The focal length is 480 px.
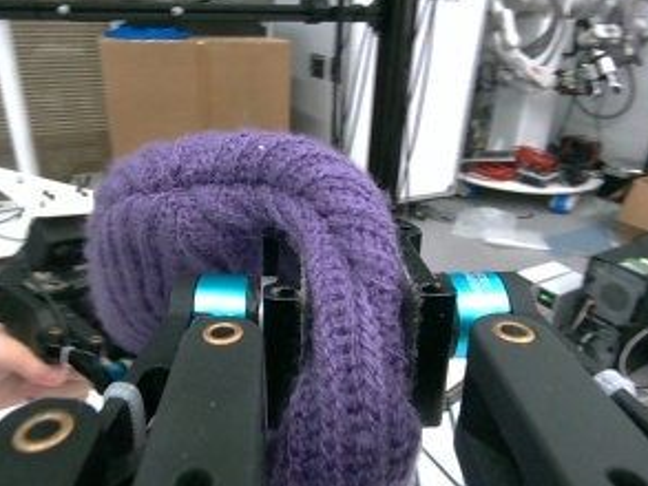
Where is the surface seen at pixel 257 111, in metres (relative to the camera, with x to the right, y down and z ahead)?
(-0.269, -0.529, 1.910)

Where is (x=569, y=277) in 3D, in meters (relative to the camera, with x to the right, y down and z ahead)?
(0.846, 0.118, 1.729)

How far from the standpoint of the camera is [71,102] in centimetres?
211.3

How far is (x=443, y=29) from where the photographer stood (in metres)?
2.171

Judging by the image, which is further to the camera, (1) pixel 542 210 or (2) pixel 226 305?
(1) pixel 542 210

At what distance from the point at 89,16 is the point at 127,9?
8.4cm

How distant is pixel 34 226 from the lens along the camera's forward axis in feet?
0.843

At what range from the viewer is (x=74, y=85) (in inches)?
81.96

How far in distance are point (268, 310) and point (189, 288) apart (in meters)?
0.015

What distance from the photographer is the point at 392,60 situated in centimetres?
133.6

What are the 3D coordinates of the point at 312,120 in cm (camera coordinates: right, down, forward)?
(-5.8, -60.1, 234.5)

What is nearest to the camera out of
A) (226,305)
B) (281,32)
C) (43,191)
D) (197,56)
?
(226,305)

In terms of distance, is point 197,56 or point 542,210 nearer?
point 197,56

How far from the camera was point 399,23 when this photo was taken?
4.244 feet

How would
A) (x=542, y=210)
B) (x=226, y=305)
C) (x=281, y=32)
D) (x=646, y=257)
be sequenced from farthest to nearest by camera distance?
1. (x=542, y=210)
2. (x=281, y=32)
3. (x=646, y=257)
4. (x=226, y=305)

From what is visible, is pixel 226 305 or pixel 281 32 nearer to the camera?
pixel 226 305

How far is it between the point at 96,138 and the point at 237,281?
8.109 ft

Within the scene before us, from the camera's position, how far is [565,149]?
9.553ft

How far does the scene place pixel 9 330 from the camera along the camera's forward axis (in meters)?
0.267

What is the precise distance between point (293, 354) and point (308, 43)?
2.347 meters

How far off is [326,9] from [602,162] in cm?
234.7

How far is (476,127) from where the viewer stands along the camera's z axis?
9.605 feet

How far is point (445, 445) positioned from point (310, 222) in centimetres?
40.8
